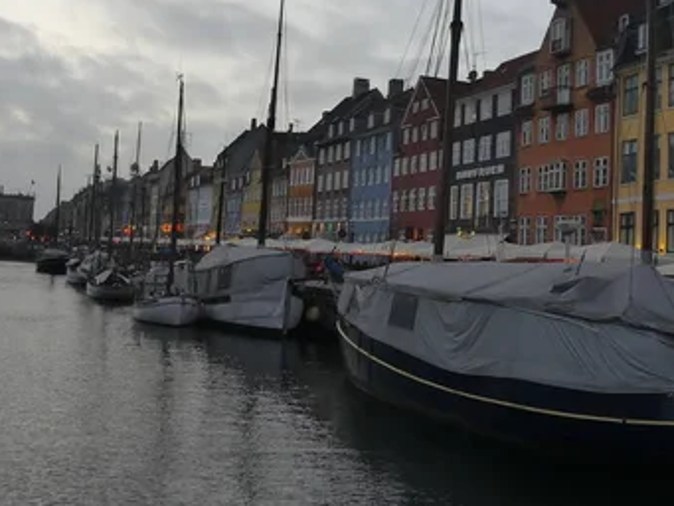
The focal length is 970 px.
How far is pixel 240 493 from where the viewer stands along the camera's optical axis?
19.0 m

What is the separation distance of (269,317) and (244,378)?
14.1m

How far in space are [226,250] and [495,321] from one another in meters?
29.9

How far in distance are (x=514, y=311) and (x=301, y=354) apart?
2086cm

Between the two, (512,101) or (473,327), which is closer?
(473,327)

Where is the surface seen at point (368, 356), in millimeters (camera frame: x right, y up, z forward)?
(973, -3226, 30895)

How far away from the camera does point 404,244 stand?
51384mm

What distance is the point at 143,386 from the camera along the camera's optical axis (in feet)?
105

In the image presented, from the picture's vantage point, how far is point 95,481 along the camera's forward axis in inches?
766

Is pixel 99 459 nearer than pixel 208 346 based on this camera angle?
Yes

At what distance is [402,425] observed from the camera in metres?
26.2

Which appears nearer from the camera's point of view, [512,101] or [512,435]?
[512,435]

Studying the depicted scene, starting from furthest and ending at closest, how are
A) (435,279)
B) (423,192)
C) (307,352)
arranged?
1. (423,192)
2. (307,352)
3. (435,279)

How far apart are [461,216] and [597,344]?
49.1 m

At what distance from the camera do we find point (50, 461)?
20.9m

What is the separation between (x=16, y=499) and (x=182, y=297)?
34.8 metres

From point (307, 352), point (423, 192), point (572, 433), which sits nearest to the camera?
point (572, 433)

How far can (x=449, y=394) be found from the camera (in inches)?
987

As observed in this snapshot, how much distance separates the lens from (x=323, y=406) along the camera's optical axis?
1162 inches

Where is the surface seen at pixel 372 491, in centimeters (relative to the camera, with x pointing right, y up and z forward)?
(68, -465, 1955)

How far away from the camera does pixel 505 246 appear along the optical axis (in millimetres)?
40845

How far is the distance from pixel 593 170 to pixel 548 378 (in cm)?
3492

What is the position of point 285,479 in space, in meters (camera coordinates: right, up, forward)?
(-1.06, -4.61, 20.29)
